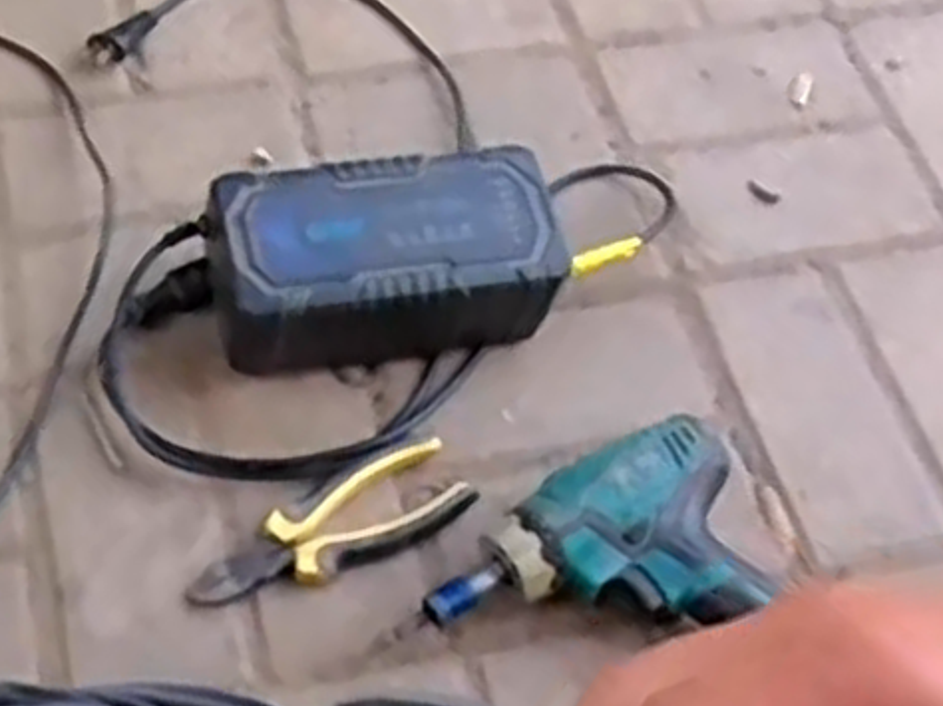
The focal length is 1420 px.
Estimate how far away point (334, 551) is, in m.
0.753
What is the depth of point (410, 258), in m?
0.782
